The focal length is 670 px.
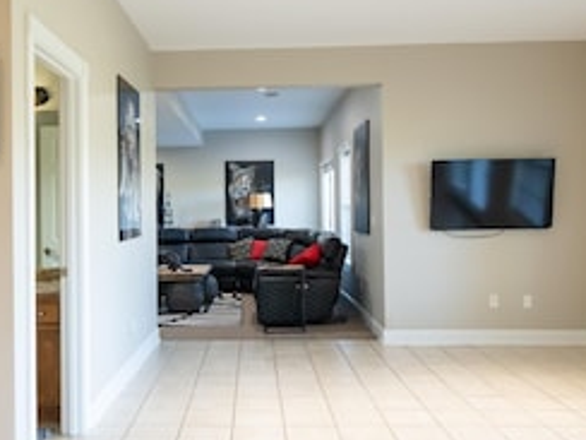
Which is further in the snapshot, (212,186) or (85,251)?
(212,186)

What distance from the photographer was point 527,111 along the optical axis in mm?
6160

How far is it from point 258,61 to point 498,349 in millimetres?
3294

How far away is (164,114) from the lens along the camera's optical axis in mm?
8735

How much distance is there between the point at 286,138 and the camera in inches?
474

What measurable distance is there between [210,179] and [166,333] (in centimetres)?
570

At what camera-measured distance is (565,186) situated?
244 inches

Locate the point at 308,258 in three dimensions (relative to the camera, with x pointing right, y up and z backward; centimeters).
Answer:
(14, -42, -739)

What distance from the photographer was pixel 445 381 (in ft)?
16.2

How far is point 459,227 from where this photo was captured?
603 cm

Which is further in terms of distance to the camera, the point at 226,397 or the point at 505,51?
the point at 505,51

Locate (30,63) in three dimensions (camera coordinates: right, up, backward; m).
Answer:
(-1.14, 0.68, -2.79)

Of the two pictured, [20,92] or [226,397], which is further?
[226,397]

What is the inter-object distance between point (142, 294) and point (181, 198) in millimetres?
6628

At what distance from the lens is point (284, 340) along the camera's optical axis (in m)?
6.36

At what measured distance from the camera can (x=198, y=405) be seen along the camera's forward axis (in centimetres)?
423

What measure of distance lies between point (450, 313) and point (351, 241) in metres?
2.63

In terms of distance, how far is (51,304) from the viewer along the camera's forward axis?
3698 millimetres

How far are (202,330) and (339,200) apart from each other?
147 inches

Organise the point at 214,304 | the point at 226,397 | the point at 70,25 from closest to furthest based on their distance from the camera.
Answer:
1. the point at 70,25
2. the point at 226,397
3. the point at 214,304

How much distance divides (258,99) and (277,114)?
1.42 metres

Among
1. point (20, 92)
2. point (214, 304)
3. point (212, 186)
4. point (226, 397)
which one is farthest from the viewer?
point (212, 186)

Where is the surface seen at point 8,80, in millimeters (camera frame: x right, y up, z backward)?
(-1158, 564, -2604)
